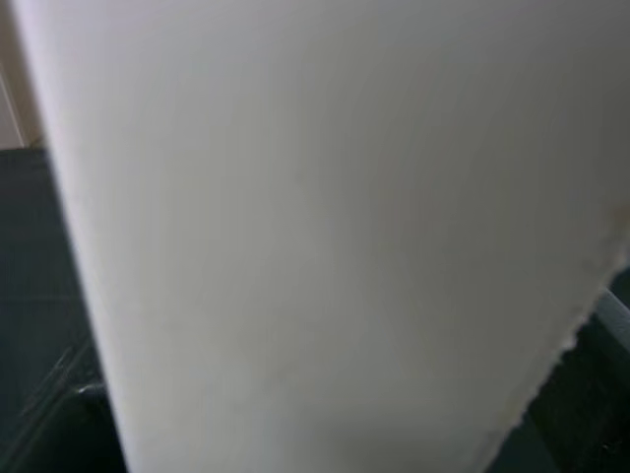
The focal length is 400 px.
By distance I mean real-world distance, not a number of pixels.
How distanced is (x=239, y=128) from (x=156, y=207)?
0.045ft

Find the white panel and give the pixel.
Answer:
[315, 227]

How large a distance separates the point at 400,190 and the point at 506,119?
14 millimetres

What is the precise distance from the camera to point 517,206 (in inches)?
1.90

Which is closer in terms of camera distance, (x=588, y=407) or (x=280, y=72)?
(x=280, y=72)

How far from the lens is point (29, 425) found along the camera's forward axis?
0.054 metres

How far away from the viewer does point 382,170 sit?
0.148ft

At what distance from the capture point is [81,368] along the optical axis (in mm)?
61

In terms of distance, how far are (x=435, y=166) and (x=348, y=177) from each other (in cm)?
1.0

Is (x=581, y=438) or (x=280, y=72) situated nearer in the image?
(x=280, y=72)

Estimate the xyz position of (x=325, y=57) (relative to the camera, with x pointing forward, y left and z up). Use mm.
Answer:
(42, -1, 19)

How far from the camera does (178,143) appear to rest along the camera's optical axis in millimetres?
43

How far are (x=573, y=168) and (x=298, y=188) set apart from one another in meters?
0.032

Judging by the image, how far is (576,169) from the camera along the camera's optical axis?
0.046 meters

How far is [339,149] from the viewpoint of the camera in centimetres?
4.4

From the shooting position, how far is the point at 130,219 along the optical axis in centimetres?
4.6

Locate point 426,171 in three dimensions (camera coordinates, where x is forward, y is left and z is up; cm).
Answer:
(4.6, -1.2, 0.7)
